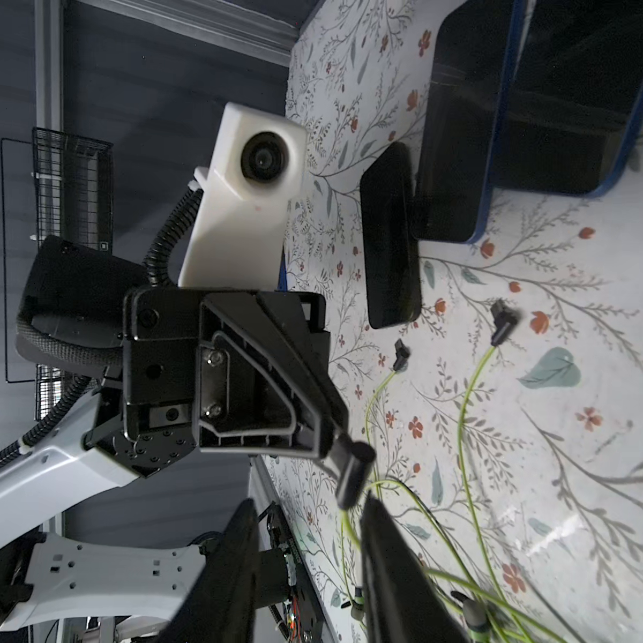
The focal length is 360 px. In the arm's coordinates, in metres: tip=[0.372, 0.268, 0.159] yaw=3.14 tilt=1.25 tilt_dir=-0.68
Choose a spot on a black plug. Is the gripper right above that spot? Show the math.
Black plug: pixel (353, 464)
Where the gripper would land: (642, 472)
Error right in the image ≈ 0.006 m, after correcting for the viewing angle (in raw pixels, the point is left of the landing spot)
Error up in the image ≈ 0.014 m
Image right, in the arm's axes = (cos(yaw), sin(yaw)) = (cos(3.14), sin(3.14)) = (-1.000, 0.002)
Image up, in the arm's axes = (-sin(yaw), cos(yaw)) = (-0.002, -1.000)
Move = error right × image right + error up × image up = 0.006 × (-1.000, 0.002) + 0.014 × (-0.002, -1.000) = (-0.006, -0.014) m
New position = tip + move = (0.372, 0.268) + (-0.006, -0.014) = (0.366, 0.254) m
Length of the move = √((-0.006)² + (-0.014)²) = 0.015 m
Lined up (within 0.02 m)? 0.015 < 0.02, so yes
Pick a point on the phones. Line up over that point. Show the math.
Phones: pixel (392, 239)
Where the gripper would land: (642, 472)
Error right in the image ≈ -0.152 m
Error up in the image ≈ 0.148 m
Image right, in the arm's axes = (cos(yaw), sin(yaw)) = (cos(3.14), sin(3.14)) = (-1.000, 0.002)
Image up, in the arm's axes = (-sin(yaw), cos(yaw)) = (-0.002, -1.000)
Move = error right × image right + error up × image up = -0.152 × (-1.000, 0.002) + 0.148 × (-0.002, -1.000) = (0.152, -0.148) m
New position = tip + move = (0.372, 0.268) + (0.152, -0.148) = (0.524, 0.120) m
Length of the move = √(0.152² + (-0.148)²) = 0.212 m
Lined up already (within 0.02 m)? 0.212 ≥ 0.02, so no
